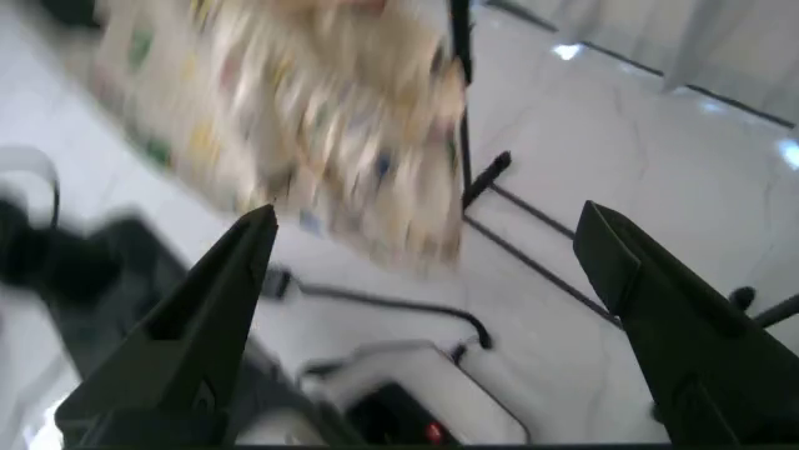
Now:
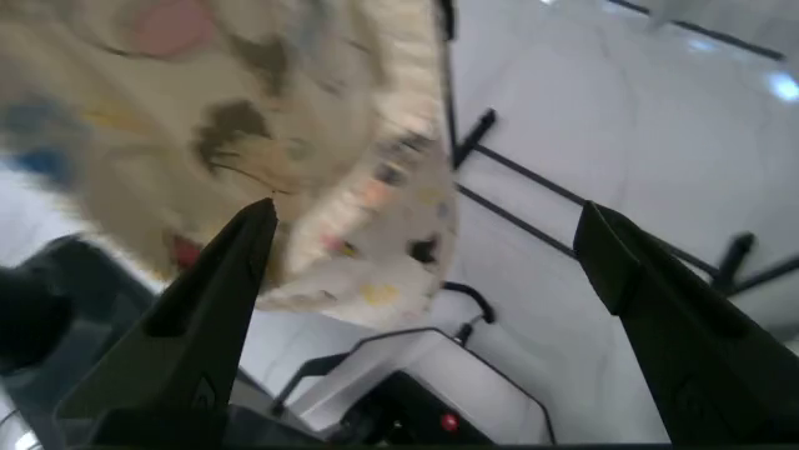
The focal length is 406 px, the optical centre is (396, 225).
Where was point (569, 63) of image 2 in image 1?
[584, 115]
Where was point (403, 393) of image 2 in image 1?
[394, 403]
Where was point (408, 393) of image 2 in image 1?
[399, 403]
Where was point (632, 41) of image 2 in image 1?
[645, 100]
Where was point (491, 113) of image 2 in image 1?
[506, 155]
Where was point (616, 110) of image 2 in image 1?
[625, 161]
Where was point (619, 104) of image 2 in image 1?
[629, 156]
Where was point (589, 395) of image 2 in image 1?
[580, 433]
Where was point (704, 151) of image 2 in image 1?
[709, 206]
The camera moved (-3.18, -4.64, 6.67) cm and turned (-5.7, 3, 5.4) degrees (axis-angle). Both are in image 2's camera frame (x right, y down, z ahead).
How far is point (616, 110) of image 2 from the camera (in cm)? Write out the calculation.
In image 1: (625, 161)
Lens distortion: small
Corrected for the turn = (625, 161) rotated by (5.7, -3, -5.4) degrees = (594, 101)
Parallax in x = 594 - 616 = -22 px
Pixels from centre = 594 - 396 = 198 px
Depth = (focal length * move right - pixels from centre * move ahead) / parallax = (406 * (-3.18) - 198 * 6.67) / (-22) = (-1291.08 - 1320.66) / (-22) = -2611.74 / (-22) = 118.7 cm
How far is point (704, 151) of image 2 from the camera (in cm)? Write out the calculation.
In image 1: (709, 206)
Lens distortion: small
Corrected for the turn = (709, 206) rotated by (5.7, -3, -5.4) degrees = (675, 139)
Parallax in x = 675 - 704 = -29 px
Pixels from centre = 675 - 396 = 279 px
Depth = (focal length * move right - pixels from centre * move ahead) / parallax = (406 * (-3.18) - 279 * 6.67) / (-29) = (-1291.08 - 1860.93) / (-29) = -3152.01 / (-29) = 108.7 cm
